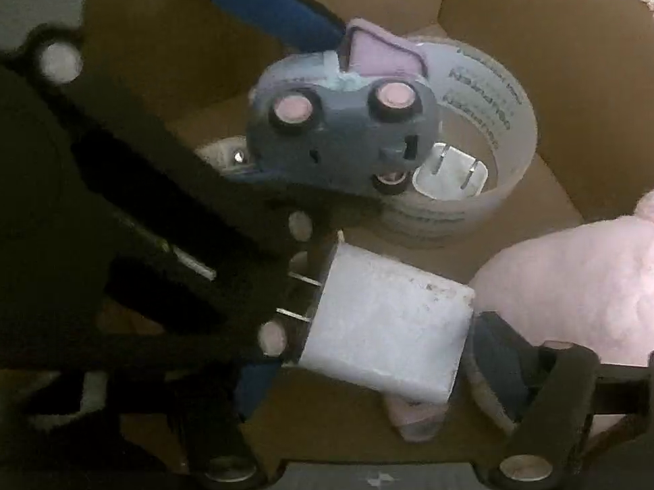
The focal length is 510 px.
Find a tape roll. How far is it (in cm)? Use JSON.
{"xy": [488, 131], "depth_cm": 23.5}
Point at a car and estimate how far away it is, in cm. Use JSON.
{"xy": [340, 131], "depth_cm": 14.6}
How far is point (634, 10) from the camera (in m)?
0.151
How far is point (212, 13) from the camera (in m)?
0.189
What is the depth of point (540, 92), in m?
0.216
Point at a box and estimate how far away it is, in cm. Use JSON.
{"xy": [596, 37], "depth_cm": 17.2}
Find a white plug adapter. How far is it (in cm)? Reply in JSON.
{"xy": [387, 334], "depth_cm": 14.0}
